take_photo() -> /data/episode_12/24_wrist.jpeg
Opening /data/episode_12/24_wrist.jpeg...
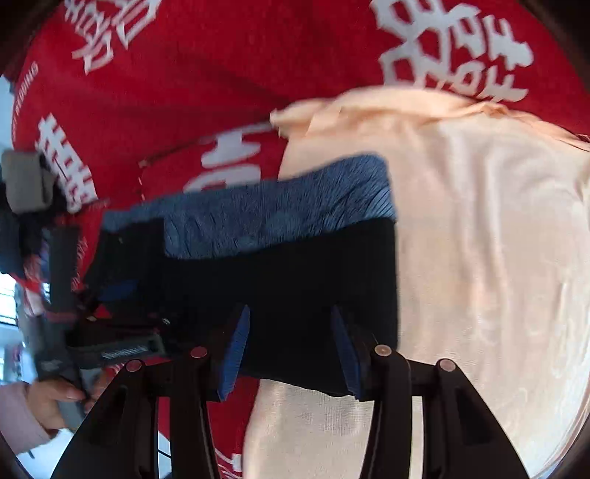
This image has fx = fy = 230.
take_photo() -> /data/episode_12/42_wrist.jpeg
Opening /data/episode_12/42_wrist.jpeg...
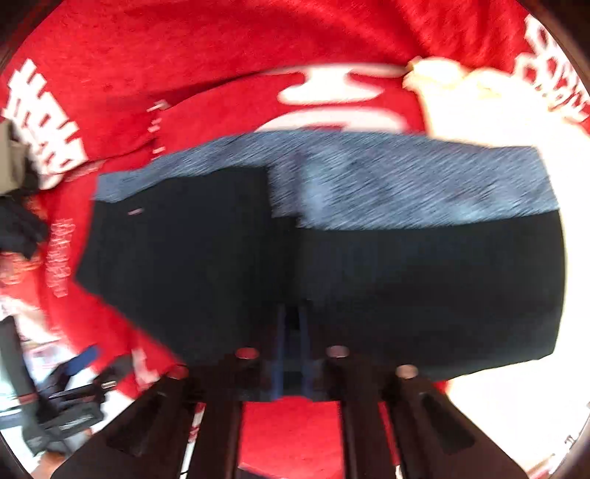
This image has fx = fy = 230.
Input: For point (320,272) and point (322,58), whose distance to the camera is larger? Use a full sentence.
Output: In terms of distance to the camera, between point (320,272) and point (322,58) the larger belongs to point (322,58).
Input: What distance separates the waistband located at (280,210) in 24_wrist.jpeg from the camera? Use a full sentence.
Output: The z-distance from the camera to the waistband located at (280,210) in 24_wrist.jpeg is 172 millimeters.
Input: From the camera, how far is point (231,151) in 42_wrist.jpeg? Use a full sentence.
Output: Seen from the camera, point (231,151) in 42_wrist.jpeg lies at a depth of 157 millimeters.
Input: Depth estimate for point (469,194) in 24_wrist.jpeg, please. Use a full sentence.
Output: Seen from the camera, point (469,194) in 24_wrist.jpeg lies at a depth of 156 millimeters.
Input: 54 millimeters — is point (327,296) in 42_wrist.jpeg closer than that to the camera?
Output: No
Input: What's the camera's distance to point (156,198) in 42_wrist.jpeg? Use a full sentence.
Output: Point (156,198) in 42_wrist.jpeg sits 189 millimeters from the camera.
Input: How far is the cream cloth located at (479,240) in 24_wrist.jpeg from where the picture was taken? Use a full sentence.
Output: From the lens, the cream cloth located at (479,240) in 24_wrist.jpeg is about 145 millimeters away.
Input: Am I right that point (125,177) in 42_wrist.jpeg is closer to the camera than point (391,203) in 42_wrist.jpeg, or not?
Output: No
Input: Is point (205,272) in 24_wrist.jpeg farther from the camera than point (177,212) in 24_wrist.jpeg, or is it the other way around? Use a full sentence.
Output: Between point (205,272) in 24_wrist.jpeg and point (177,212) in 24_wrist.jpeg, the one lying at greater depth is point (177,212) in 24_wrist.jpeg.
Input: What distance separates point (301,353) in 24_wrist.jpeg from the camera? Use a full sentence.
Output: Seen from the camera, point (301,353) in 24_wrist.jpeg lies at a depth of 133 millimeters.
